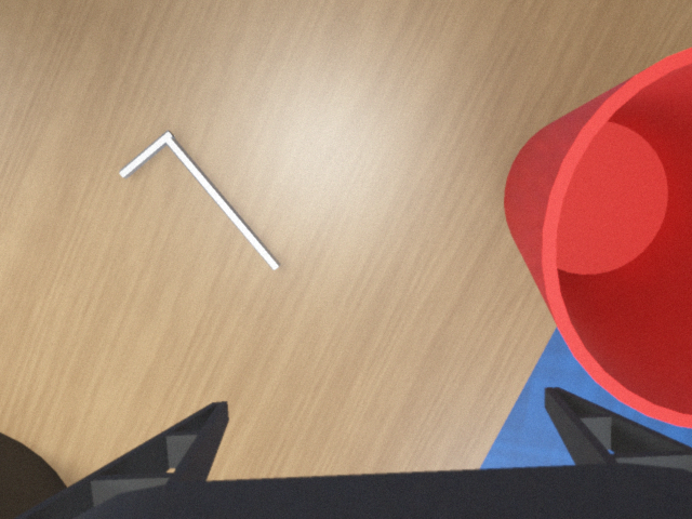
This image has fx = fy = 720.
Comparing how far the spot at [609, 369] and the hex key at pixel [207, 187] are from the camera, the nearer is the spot at [609, 369].
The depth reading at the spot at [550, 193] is 15.3 cm.
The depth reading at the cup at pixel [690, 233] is 23.7 cm.
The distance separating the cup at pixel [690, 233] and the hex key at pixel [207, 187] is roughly 16.5 cm.
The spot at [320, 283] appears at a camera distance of 26.4 cm.
